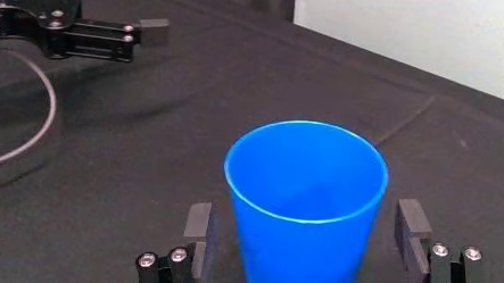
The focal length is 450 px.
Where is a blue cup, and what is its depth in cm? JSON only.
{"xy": [308, 182], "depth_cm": 21.6}
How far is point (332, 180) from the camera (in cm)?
21.1
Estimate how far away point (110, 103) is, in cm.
37.5
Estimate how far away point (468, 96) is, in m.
0.40
